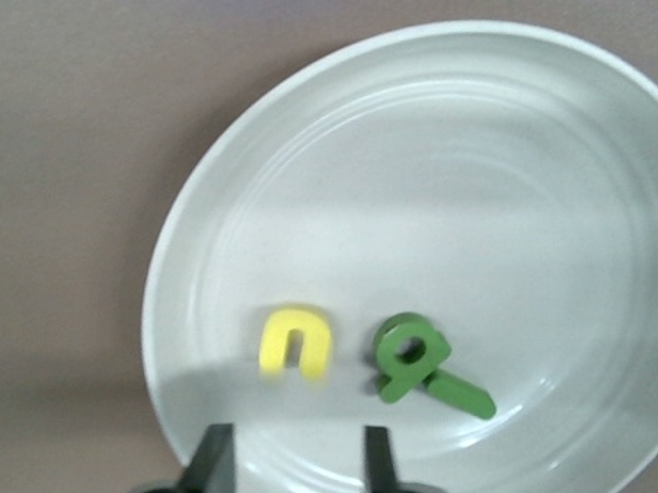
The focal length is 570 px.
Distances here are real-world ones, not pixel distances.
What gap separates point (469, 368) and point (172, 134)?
0.448 feet

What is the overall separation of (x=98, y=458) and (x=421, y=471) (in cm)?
12.7

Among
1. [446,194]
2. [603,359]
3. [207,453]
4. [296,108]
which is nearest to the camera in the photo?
[207,453]

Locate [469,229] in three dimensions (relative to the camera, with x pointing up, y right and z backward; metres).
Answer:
(0.006, 0.049, -0.196)

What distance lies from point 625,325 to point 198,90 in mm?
175

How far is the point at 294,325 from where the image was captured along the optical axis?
0.194 m

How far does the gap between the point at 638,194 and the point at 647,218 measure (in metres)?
0.010

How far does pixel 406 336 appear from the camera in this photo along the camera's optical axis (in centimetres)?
20.0

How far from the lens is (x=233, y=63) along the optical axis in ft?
0.574

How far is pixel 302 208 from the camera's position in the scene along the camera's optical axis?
187mm

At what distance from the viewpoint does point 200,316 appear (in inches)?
7.38

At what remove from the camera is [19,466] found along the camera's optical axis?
212 millimetres

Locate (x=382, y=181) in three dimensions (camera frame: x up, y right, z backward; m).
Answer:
(0.022, 0.018, -0.187)

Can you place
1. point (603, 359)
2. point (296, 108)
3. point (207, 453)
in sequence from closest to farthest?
point (207, 453)
point (296, 108)
point (603, 359)

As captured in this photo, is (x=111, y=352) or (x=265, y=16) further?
(x=111, y=352)

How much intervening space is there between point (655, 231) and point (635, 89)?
0.057m

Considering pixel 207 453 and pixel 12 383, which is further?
pixel 12 383

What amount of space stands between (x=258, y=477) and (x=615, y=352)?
0.472ft

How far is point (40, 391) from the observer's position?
20.4 cm

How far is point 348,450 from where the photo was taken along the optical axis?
21.9 cm

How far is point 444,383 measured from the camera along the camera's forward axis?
207mm

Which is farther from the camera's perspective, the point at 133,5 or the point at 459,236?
the point at 459,236

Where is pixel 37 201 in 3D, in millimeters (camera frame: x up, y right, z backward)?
(15, -94, -182)
